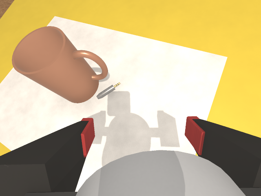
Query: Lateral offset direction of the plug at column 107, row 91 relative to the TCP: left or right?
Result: Left
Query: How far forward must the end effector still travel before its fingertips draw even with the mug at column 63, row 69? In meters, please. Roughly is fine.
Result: Approx. 0.07 meters
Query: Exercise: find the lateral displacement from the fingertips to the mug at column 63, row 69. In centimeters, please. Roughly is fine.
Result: Left: 10 centimeters
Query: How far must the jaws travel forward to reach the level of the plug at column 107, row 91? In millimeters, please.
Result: Approx. 132 millimeters
